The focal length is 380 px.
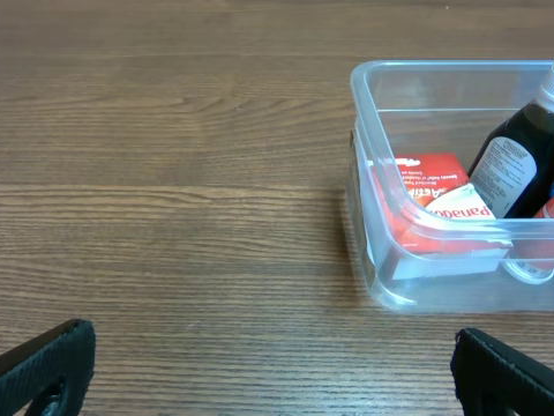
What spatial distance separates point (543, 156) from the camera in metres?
0.224

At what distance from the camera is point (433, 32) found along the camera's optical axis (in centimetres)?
48.9

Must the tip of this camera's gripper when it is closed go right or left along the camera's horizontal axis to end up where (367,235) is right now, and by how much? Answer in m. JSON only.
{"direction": "right", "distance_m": 0.055}

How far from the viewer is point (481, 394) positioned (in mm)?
83

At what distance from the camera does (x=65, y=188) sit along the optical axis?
289 millimetres

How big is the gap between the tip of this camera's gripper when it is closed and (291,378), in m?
0.124

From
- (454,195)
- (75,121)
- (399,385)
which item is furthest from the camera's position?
(75,121)

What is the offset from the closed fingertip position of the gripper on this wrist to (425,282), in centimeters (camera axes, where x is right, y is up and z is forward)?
(8.2, -0.6, 10.7)

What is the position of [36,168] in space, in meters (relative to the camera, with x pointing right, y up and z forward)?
(-0.197, 0.033, 0.303)

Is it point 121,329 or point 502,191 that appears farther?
point 502,191

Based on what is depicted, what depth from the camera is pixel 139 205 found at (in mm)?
281

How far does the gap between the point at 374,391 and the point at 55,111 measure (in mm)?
359

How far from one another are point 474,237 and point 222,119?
0.839 feet

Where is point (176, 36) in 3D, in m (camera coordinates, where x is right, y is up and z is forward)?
(-0.124, 0.211, 0.458)

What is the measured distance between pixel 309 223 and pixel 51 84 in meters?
0.311

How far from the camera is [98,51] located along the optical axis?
42.9 cm

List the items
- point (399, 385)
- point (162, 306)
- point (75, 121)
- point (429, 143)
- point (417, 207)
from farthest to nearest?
1. point (75, 121)
2. point (429, 143)
3. point (162, 306)
4. point (399, 385)
5. point (417, 207)

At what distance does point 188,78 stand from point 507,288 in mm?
345

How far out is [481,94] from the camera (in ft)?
0.825

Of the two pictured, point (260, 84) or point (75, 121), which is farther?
point (260, 84)

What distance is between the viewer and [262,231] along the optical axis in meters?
0.269

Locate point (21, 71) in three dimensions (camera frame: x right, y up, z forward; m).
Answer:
(-0.276, 0.148, 0.398)

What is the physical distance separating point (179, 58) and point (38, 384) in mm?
412

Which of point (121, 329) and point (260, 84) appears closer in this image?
point (121, 329)

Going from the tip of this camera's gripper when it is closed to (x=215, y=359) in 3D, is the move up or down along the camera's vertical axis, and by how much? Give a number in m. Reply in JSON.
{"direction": "down", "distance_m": 0.051}

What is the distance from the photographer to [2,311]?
0.731 ft

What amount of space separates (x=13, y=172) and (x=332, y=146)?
0.266 metres
